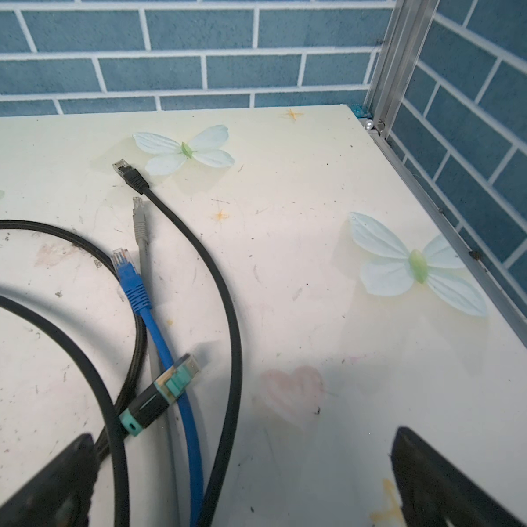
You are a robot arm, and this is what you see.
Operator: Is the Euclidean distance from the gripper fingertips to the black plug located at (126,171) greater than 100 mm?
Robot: Yes
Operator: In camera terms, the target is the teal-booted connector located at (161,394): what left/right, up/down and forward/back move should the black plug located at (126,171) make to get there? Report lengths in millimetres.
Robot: right by 66; down by 146; back by 126
